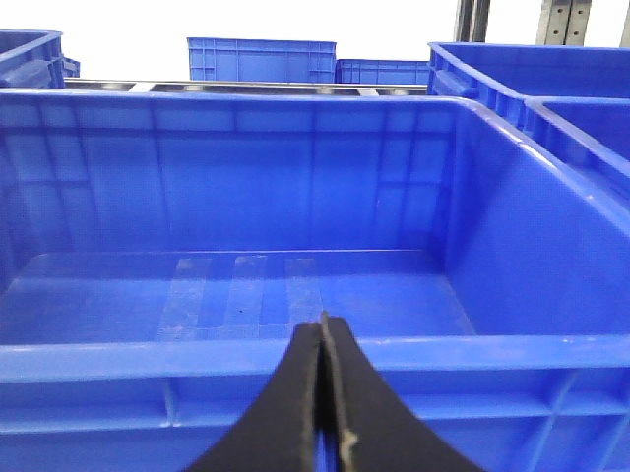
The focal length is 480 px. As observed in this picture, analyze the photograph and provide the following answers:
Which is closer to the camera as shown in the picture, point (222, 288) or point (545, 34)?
point (222, 288)

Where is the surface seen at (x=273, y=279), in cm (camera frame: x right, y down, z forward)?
(-4.1, 4.9, 43.5)

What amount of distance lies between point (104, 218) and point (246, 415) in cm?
41.2

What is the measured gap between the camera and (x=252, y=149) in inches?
16.53

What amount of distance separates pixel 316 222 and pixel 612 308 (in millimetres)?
273

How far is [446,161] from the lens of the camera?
0.43 meters

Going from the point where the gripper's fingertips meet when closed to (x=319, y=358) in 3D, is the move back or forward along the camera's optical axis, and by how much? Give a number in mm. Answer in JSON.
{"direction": "back", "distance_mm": 22}

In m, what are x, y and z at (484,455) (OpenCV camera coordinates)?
(0.065, 0.090, 0.191)

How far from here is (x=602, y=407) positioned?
166 mm

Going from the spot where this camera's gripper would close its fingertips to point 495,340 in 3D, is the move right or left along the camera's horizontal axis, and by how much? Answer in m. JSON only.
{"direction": "right", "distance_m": 0.056}

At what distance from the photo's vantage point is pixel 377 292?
16.76 inches

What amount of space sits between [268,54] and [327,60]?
132mm

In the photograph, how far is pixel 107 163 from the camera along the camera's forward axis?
1.372 ft

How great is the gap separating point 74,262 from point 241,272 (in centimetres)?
15.5

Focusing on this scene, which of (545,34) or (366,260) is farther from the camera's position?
(545,34)

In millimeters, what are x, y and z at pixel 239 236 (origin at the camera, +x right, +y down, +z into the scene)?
(-76, 10, 461)

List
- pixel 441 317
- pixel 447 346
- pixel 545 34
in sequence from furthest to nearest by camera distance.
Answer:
pixel 545 34, pixel 441 317, pixel 447 346

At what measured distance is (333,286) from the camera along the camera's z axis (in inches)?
16.98

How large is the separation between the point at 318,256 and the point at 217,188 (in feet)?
0.38

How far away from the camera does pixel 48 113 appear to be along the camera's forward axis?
0.40m

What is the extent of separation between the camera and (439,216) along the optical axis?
1.495ft

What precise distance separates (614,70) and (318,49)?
0.59 meters

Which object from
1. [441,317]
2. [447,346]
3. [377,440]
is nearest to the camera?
[377,440]

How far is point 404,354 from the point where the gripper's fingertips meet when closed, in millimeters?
44

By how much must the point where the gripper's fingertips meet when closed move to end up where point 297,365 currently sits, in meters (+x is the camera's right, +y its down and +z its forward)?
(-0.005, -0.006, -0.026)

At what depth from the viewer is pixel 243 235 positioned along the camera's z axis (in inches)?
18.14

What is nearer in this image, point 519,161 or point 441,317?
point 519,161
